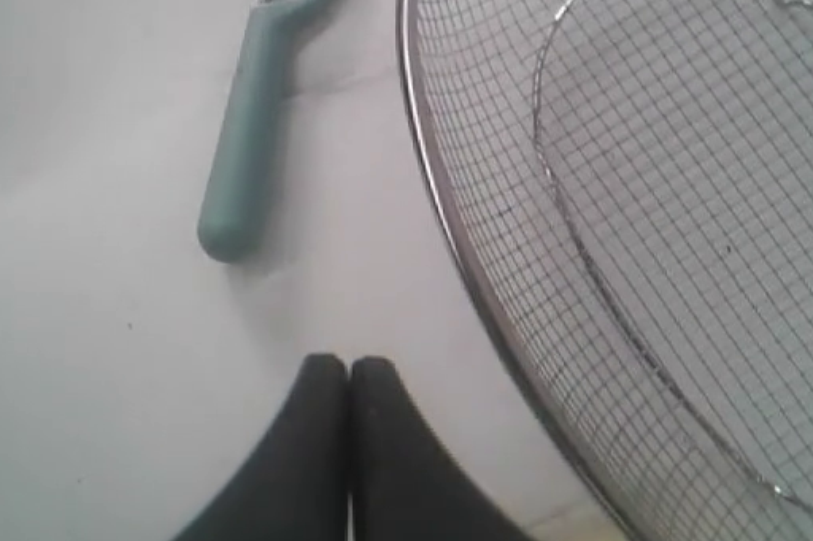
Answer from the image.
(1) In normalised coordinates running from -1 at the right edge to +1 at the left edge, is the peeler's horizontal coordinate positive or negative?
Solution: positive
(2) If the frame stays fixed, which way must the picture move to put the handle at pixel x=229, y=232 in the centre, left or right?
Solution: right
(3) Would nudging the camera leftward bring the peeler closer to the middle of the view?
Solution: yes
